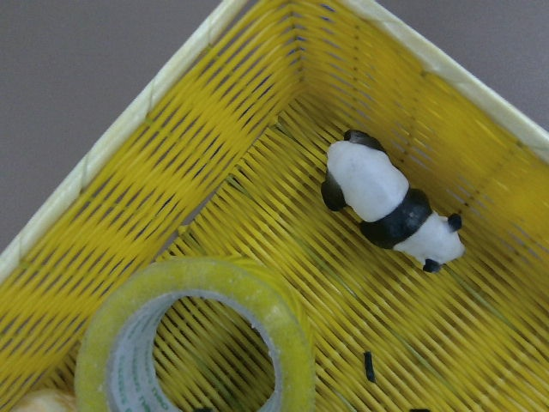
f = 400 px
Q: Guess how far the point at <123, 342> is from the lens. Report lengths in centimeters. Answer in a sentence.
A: The z-distance from the camera to the point at <123, 342> is 19.4 centimeters.
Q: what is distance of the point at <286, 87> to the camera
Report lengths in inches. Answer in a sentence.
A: From the viewpoint of this photo, the point at <286, 87> is 9.2 inches away.
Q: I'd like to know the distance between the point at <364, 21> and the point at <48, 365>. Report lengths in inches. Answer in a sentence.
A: Between the point at <364, 21> and the point at <48, 365>, the distance is 10.0 inches.
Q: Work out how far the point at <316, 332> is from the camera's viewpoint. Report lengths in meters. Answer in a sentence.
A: The point at <316, 332> lies at roughly 0.224 meters from the camera.
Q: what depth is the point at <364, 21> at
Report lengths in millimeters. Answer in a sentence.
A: Along the camera's viewing axis, the point at <364, 21> is 168 millimeters out.
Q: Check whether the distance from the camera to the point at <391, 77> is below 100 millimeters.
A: No.
